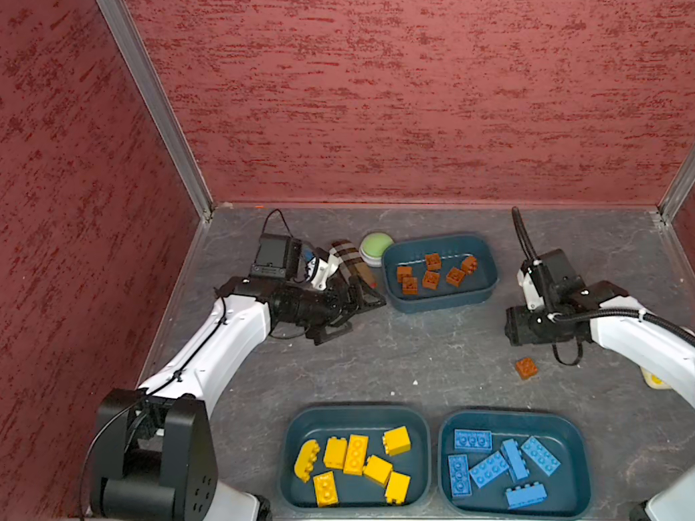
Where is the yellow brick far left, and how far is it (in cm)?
(304, 461), 81.3 cm
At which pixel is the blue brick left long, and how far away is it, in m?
(459, 465), 0.844 m
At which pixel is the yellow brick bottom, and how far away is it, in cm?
(396, 489), 78.5 cm
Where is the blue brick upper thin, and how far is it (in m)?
(475, 439), 0.849 m
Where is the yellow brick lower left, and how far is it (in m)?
(336, 451), 0.825 m
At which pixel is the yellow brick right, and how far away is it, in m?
(396, 441), 0.843 m
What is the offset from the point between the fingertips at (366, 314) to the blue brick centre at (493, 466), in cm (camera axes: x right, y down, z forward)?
21.9, 25.3, -3.8
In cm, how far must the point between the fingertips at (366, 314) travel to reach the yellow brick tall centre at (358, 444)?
22.9
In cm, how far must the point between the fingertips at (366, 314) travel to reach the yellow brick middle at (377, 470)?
26.1
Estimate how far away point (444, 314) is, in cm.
104.3
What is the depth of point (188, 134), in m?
1.120
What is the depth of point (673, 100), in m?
1.053
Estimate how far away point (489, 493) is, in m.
0.797
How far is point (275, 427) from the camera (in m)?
0.882
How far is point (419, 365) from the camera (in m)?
0.965
